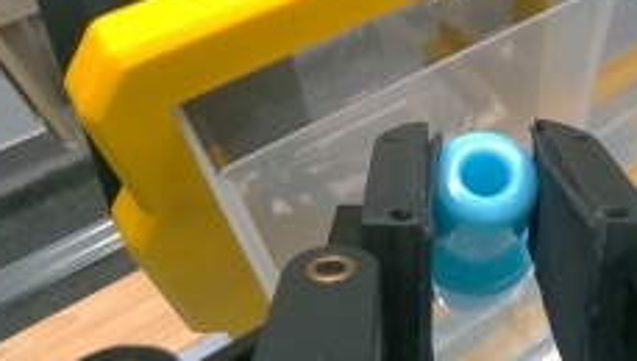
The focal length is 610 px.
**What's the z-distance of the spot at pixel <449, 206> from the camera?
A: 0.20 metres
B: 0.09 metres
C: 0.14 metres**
B: 0.09 metres

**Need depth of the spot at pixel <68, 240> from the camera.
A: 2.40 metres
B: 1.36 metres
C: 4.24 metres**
B: 1.36 metres

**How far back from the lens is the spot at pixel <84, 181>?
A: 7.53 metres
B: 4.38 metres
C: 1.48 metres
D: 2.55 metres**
C: 1.48 metres

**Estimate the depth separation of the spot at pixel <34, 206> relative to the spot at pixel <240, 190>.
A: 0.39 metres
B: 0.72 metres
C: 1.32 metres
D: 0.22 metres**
C: 1.32 metres

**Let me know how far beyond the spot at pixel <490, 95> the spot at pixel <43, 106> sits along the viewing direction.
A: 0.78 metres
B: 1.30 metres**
B: 1.30 metres

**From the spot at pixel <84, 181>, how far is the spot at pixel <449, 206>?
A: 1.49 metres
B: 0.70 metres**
A: 1.49 metres

